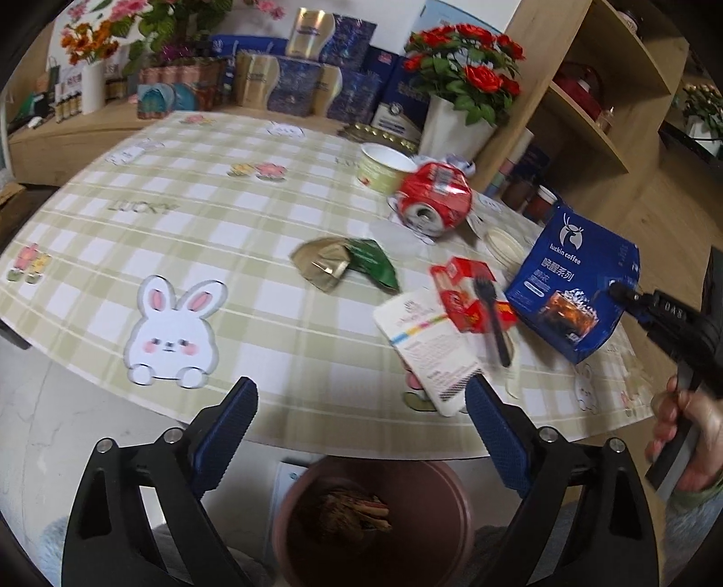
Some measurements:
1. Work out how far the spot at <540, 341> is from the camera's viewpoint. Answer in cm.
Approx. 30.2 cm.
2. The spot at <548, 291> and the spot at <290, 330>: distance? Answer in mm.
Approx. 247 mm.
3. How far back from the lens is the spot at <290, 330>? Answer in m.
Approx. 0.201 m.
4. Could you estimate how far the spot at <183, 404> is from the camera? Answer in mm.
Approx. 139 mm.
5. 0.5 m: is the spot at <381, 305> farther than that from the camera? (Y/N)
N.
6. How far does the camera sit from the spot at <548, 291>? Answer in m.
Approx. 0.235 m.
